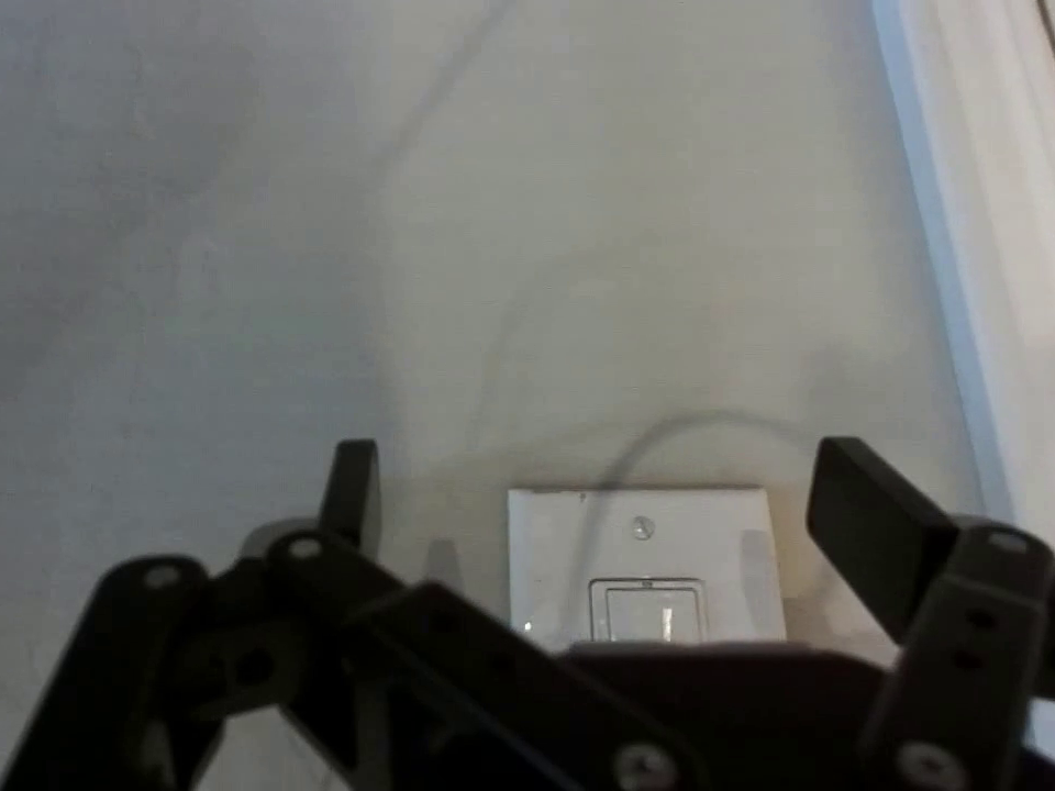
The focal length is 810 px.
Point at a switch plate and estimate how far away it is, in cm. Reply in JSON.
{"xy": [641, 557], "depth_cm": 24.3}
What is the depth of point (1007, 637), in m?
0.090
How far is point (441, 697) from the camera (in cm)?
8.3
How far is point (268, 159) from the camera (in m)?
0.293
